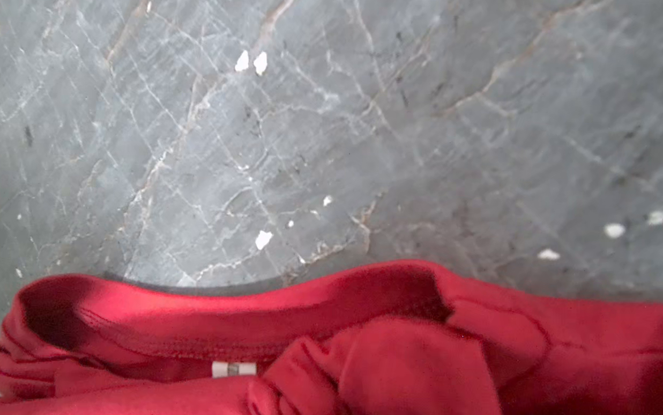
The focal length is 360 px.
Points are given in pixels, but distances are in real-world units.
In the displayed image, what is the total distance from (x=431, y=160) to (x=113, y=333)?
0.445ft

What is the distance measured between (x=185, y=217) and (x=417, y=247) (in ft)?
0.277

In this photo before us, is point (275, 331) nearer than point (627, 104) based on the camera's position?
No

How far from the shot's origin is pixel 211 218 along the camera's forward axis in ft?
0.414

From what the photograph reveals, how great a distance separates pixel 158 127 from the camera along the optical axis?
137 millimetres

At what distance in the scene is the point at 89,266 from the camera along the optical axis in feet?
0.514

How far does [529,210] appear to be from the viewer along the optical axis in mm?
83

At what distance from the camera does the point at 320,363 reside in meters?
0.097

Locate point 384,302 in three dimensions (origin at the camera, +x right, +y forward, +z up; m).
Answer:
(0.014, 0.097, -0.025)

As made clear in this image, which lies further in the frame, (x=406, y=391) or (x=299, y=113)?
(x=299, y=113)

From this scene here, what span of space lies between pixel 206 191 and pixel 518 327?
103 millimetres

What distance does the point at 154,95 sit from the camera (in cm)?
13.8

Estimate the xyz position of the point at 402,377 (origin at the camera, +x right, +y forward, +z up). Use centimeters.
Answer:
(1.6, 8.0, -3.7)

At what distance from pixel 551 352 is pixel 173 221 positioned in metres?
0.124

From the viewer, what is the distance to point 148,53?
13.9cm

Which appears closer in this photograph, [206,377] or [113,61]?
[206,377]

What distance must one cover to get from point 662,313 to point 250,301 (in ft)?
0.341

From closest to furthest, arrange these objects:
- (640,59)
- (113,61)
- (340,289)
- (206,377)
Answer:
(640,59), (340,289), (206,377), (113,61)

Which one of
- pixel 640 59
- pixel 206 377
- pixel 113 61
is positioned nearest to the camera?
pixel 640 59

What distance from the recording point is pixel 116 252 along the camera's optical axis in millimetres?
149

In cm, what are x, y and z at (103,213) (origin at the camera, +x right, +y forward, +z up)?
(-9.4, 15.2, -0.3)

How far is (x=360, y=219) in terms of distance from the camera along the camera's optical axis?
0.334ft
